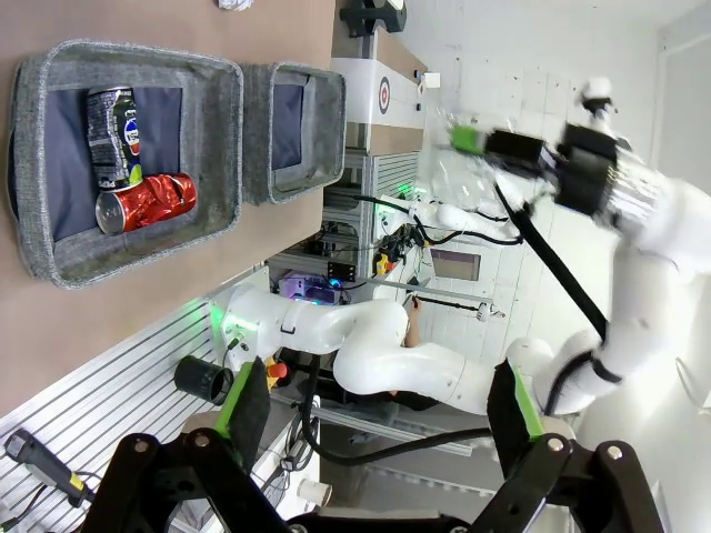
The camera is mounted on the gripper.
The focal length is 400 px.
Depth reading at the spot at pixel (337, 21)? Around 275.4 centimetres.
Please compute the straight-line distance between the spot at pixel (337, 21) and the spot at pixel (134, 404). Around 306.7 centimetres.
Guess how far the spot at pixel (319, 162) is from the lens. Around 83.0 centimetres.
What is the distance between the camera and the spot at pixel (314, 152)? Around 82.5 centimetres.
